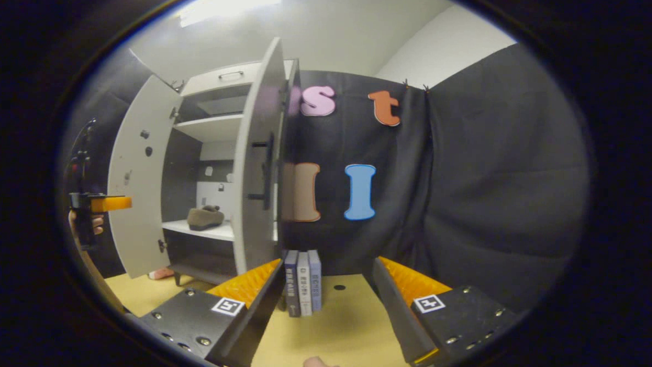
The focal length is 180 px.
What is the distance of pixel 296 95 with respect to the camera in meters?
0.65

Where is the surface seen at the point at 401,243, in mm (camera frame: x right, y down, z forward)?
(442, 394, 912)

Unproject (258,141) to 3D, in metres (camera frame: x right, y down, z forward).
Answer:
(-0.131, -0.093, 0.317)

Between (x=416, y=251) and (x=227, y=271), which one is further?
(x=416, y=251)

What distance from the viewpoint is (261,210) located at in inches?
14.12

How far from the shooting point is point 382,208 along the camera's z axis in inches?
35.23

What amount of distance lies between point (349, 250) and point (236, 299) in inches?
34.93

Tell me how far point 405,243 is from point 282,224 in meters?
0.78

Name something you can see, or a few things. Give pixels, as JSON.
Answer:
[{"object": "dark handle", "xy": [266, 173]}]

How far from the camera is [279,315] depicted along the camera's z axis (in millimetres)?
456

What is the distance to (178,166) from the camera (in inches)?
22.90

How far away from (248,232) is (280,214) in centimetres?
21.3

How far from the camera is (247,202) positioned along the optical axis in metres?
0.28

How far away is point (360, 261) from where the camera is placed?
0.88 metres

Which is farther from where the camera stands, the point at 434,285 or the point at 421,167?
the point at 421,167

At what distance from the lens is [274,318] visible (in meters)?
0.43

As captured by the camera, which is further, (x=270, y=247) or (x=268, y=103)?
(x=270, y=247)

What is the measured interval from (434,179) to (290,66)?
3.194ft
